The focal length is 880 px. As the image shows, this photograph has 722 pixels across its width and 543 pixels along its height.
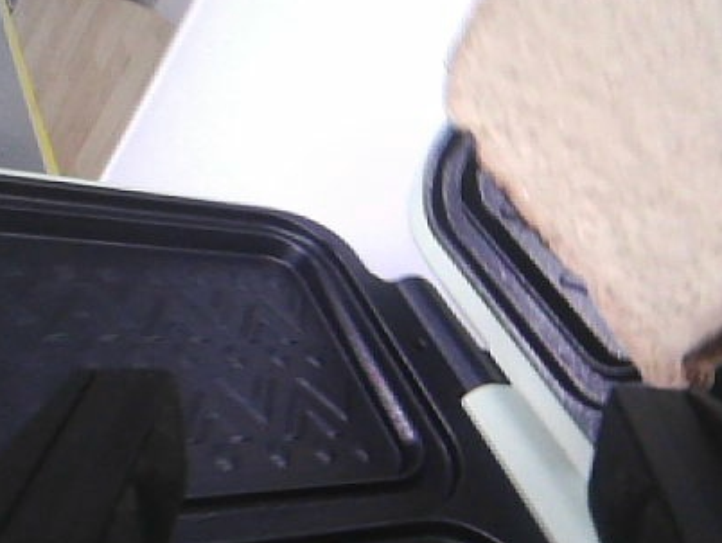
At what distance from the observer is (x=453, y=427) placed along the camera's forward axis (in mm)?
249

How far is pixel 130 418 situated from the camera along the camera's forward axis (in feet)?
0.326

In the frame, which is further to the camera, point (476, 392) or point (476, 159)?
point (476, 159)

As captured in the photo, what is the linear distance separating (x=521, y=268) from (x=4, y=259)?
0.494 feet

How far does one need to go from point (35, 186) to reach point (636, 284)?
17.0cm

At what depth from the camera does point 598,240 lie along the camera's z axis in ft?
0.769

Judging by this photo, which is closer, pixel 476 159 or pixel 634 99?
pixel 634 99

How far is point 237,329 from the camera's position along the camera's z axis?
253 millimetres

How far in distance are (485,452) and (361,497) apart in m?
0.044

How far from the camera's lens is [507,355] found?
27.4 centimetres

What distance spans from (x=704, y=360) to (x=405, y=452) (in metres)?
0.080

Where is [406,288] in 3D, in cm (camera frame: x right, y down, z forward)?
(1.5, 0.6, 29.6)

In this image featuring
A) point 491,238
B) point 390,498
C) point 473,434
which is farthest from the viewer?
point 491,238

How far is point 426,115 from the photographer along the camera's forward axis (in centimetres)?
40.3

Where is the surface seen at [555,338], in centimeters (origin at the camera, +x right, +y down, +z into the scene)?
(5.8, 2.0, 26.4)

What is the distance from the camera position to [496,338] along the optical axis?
0.278 meters

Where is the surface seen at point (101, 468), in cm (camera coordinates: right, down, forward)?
(-2.6, 2.0, 9.1)

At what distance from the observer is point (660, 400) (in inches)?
4.15

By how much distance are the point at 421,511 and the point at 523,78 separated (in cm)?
12.9

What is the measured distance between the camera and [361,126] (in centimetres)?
43.7

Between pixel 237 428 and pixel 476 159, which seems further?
pixel 476 159

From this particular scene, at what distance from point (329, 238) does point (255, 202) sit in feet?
0.654

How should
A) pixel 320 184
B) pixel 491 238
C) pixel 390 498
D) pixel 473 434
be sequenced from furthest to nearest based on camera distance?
pixel 320 184
pixel 491 238
pixel 473 434
pixel 390 498
